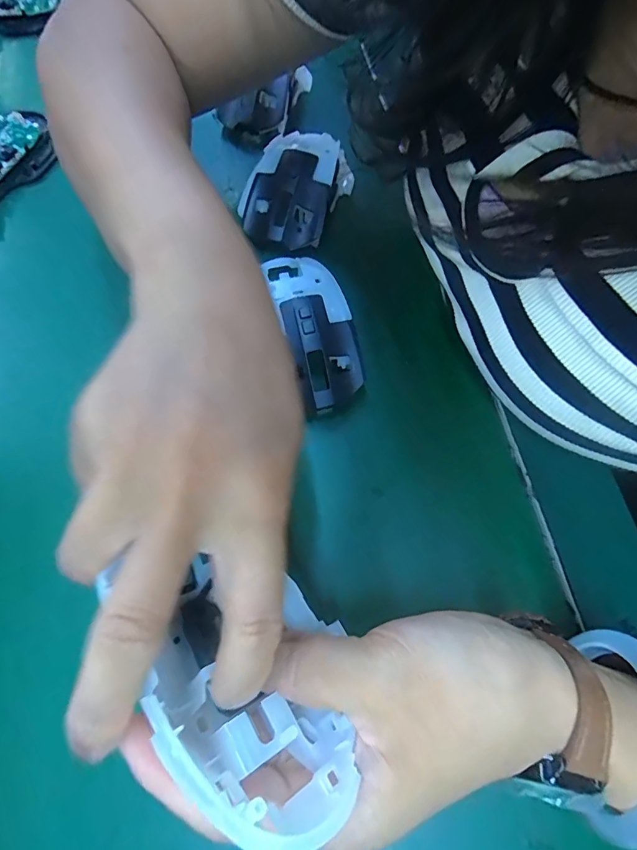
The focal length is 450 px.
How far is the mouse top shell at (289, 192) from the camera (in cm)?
31.3
